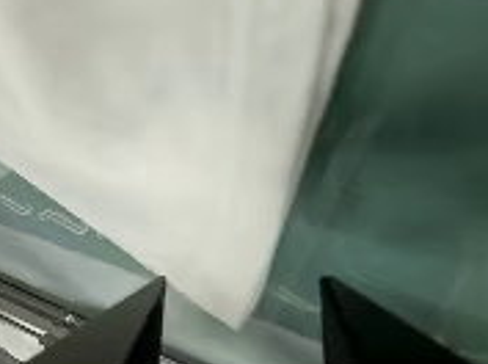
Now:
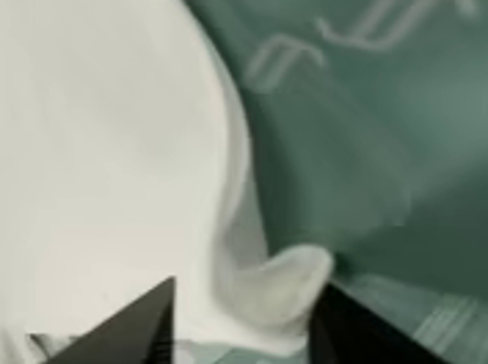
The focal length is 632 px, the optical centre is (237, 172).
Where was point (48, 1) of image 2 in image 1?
out of view
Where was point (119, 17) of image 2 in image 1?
out of view
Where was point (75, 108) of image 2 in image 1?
out of view
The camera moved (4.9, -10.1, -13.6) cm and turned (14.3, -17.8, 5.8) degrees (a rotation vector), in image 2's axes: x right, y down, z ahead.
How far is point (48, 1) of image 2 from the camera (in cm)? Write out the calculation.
Match in image 1: out of view, so can't triangulate
Depth by eye ≈ 21.0 cm
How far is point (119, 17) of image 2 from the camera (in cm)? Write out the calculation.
Match in image 1: out of view, so can't triangulate
Depth by eye ≈ 18.9 cm
